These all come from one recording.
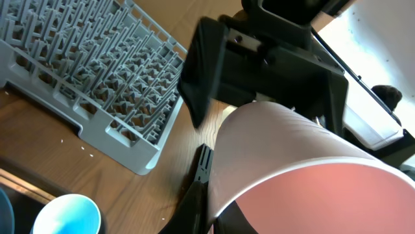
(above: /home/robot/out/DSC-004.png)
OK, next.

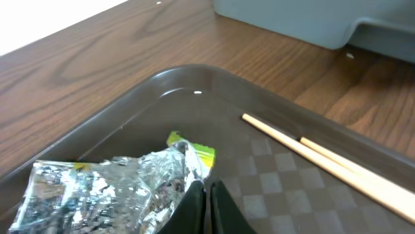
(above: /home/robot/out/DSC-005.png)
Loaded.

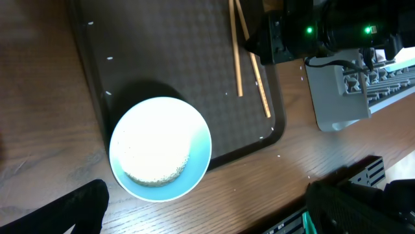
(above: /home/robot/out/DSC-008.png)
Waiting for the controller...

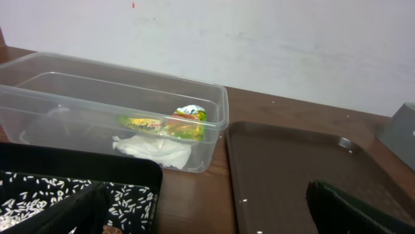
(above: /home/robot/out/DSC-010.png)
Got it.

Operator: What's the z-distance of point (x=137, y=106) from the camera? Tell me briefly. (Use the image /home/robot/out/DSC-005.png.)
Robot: Looks like 17.5cm.
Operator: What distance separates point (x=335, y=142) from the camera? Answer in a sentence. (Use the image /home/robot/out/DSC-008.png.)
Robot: Point (x=335, y=142) sits about 49.3cm away.
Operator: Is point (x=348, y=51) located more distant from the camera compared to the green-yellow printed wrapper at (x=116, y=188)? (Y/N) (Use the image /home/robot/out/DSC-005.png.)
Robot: Y.
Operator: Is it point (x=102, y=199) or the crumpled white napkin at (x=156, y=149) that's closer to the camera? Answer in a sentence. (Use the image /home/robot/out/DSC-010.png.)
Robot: Point (x=102, y=199) is the nearer one.
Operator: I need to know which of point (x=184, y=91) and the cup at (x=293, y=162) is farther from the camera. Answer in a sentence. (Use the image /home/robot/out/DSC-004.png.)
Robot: That's point (x=184, y=91).
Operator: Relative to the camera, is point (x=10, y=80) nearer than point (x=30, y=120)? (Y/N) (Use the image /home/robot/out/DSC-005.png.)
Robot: N.
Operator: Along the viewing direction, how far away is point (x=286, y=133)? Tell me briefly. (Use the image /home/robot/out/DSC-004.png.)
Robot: Depth: 8.2cm.
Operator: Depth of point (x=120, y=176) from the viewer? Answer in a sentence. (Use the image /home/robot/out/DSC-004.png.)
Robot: The depth is 45.0cm.
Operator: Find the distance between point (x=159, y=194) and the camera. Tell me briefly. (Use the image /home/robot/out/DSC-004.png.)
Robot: Estimated at 49.2cm.
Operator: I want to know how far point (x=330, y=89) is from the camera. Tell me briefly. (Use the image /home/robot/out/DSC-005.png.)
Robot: Around 18.1cm.
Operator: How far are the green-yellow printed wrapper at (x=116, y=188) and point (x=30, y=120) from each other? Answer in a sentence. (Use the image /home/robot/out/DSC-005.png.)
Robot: The distance is about 12.7cm.
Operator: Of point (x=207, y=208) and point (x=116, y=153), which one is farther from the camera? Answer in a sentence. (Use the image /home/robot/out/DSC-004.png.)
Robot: Point (x=116, y=153) is further away.
